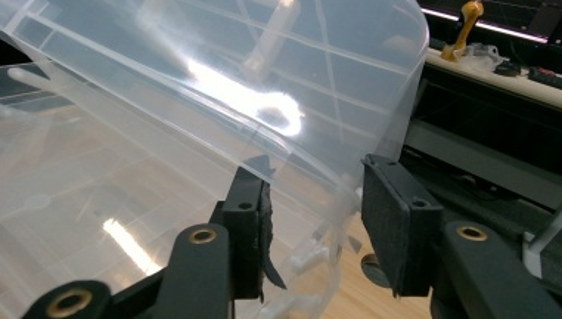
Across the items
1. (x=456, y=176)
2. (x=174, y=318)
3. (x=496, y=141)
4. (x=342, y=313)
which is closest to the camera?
(x=174, y=318)

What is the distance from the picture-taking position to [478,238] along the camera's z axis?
68 millimetres

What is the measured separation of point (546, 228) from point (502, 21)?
0.90 m

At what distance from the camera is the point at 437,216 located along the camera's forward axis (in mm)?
73

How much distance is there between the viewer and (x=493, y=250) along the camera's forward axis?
64 millimetres

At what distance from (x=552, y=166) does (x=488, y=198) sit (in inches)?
14.20

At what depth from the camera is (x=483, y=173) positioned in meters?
1.46

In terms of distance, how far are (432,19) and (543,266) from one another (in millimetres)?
1192

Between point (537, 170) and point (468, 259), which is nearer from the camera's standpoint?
point (468, 259)

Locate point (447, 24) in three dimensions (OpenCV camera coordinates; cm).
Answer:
(69.4, -56.2, 130.3)

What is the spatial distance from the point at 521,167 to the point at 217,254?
1.67 metres

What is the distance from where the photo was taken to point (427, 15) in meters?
1.33

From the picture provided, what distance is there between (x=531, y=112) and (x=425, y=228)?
102.2 cm

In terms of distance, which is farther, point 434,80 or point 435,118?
point 435,118

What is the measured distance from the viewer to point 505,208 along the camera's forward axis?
171.0cm

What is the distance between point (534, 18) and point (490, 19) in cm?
14.1

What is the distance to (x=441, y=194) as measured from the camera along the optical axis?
1.72 m

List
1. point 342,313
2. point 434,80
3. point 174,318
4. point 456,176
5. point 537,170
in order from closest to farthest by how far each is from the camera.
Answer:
point 174,318 < point 342,313 < point 434,80 < point 537,170 < point 456,176

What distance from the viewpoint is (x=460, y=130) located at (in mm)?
1653

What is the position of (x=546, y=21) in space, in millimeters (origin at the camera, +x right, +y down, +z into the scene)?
(971, -504, 1134)

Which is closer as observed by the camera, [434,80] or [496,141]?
[434,80]

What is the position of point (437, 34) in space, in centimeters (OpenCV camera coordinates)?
(67.0, -53.4, 134.3)

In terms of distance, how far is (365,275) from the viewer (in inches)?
14.32
